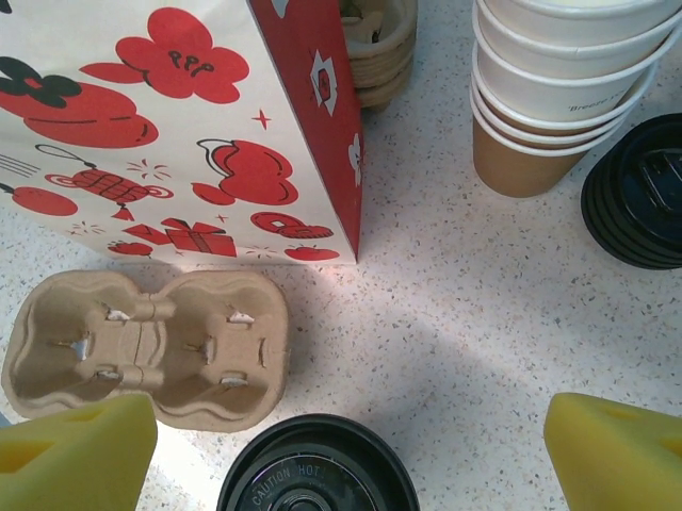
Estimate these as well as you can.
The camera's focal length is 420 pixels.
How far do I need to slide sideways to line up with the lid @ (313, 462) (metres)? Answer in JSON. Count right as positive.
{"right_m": -0.013}

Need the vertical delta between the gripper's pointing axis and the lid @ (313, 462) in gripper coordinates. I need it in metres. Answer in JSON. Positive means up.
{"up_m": -0.078}

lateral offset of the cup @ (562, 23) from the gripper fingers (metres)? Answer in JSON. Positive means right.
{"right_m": 0.078}

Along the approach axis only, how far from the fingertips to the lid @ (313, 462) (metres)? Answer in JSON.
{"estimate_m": 0.047}

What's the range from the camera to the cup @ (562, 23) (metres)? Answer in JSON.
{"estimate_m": 0.151}

